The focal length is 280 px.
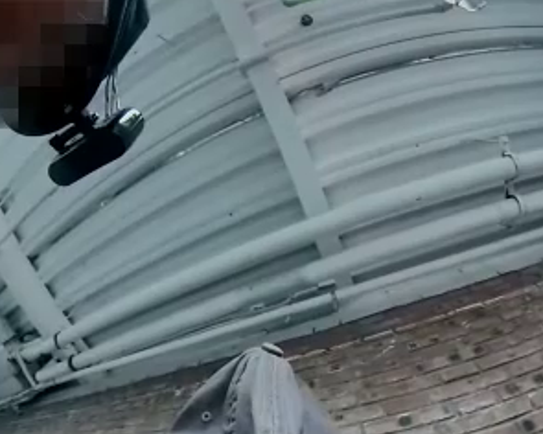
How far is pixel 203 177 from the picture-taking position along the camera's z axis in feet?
4.840

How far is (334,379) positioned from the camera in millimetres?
798

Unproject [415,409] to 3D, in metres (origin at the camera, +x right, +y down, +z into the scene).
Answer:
(0.390, 0.476, 0.554)

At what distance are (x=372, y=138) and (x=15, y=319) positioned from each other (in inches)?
121.75

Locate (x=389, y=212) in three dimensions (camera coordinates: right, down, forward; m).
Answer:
(0.435, -0.032, 1.016)

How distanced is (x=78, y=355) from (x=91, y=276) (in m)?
0.558

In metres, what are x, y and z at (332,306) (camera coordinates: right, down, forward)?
(0.262, 0.368, 1.116)

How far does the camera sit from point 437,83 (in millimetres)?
1276

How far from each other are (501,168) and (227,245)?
4.327 feet

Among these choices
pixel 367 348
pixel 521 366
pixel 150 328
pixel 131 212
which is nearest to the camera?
pixel 521 366

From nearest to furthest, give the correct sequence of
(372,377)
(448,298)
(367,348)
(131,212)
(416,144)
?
1. (372,377)
2. (367,348)
3. (448,298)
4. (416,144)
5. (131,212)

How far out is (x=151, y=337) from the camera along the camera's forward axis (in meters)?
1.188

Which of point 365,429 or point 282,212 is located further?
point 282,212

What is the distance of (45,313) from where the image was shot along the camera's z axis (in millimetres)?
1644

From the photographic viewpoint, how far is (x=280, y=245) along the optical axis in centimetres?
106.5

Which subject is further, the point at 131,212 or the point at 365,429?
the point at 131,212

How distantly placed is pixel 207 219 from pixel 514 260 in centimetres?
150.7

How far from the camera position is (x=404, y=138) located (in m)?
1.333

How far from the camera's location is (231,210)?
1.488 metres

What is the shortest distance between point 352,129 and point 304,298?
0.836m

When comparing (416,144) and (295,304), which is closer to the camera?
(295,304)

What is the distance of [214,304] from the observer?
1.143 metres

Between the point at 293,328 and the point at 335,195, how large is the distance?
68.6 centimetres
